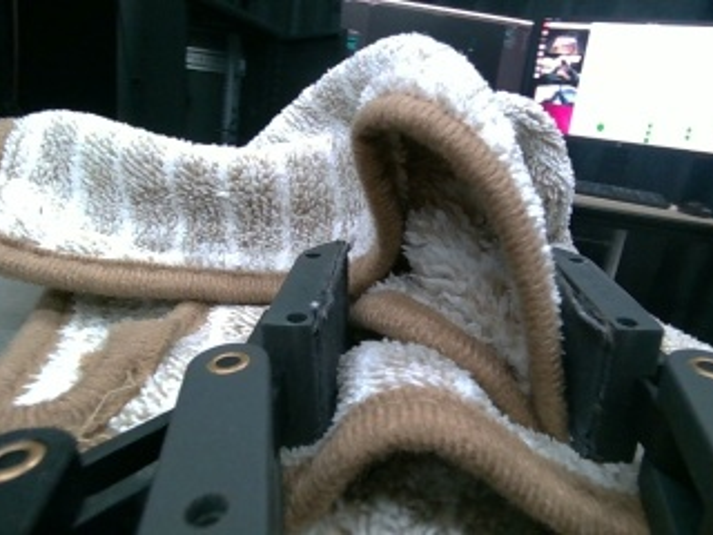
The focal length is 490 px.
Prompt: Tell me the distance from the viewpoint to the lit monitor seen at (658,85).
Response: 4.3 feet

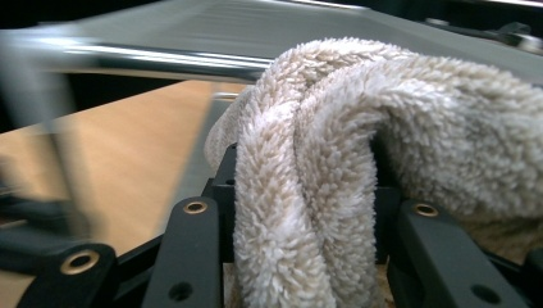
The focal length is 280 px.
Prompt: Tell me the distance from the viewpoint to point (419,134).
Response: 0.2 feet

